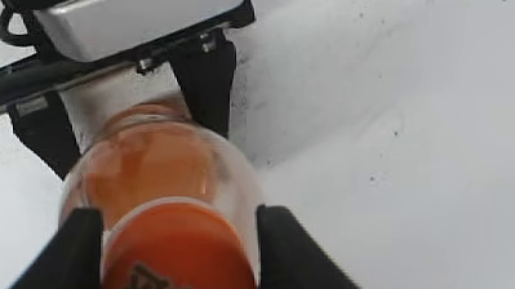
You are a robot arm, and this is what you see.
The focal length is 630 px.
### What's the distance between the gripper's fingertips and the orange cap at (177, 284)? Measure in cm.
1.3 cm.

